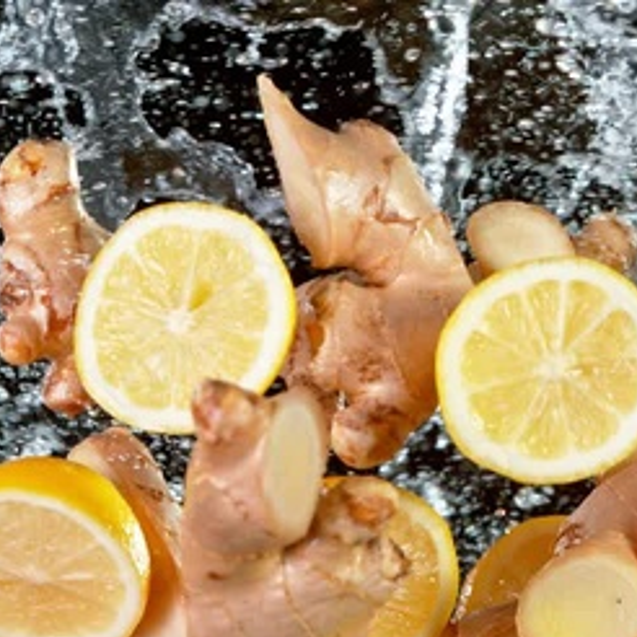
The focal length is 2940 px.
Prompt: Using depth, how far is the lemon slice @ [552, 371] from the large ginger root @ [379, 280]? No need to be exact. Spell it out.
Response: Fifty-eight millimetres.

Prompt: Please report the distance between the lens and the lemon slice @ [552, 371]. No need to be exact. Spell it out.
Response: Seven hundred forty millimetres.

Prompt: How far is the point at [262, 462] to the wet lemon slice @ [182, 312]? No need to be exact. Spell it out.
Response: Ninety millimetres.

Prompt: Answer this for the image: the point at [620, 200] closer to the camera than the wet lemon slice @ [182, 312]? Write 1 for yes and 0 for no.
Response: 0

